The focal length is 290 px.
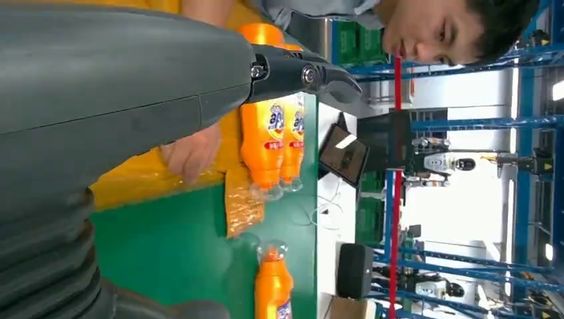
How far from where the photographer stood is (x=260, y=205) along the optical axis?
58.2 centimetres

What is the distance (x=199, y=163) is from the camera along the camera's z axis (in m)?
0.386

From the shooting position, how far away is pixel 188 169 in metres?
0.383

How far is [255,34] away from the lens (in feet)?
1.533
